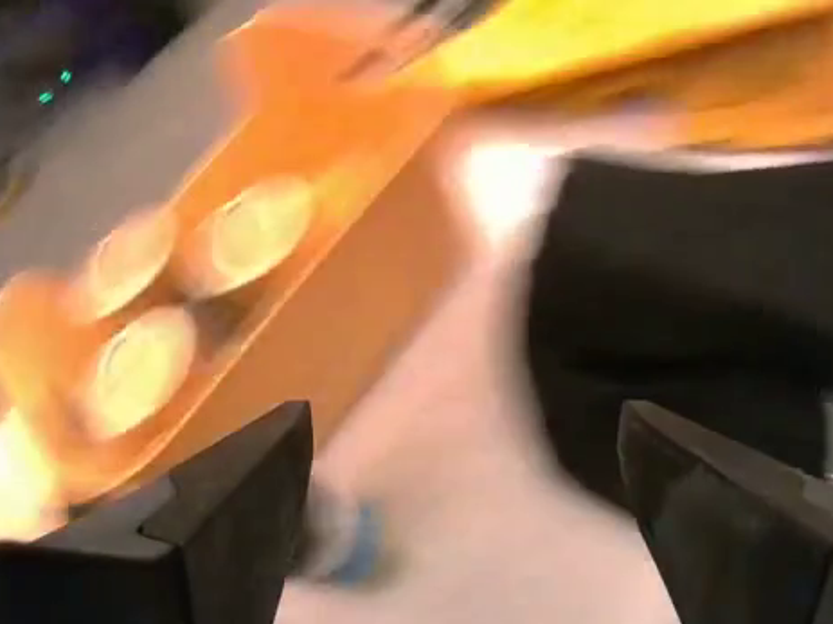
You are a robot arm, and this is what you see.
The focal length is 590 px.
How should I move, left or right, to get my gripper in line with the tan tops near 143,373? left
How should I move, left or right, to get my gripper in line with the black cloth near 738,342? right
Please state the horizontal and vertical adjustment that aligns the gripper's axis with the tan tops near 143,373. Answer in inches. 5.4 left, 2.2 down
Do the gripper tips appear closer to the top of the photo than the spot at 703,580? yes
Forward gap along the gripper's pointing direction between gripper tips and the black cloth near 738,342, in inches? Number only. 5.7
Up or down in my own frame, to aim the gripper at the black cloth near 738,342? down
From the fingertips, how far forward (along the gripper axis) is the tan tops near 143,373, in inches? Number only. 5.9
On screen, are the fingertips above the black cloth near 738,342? no
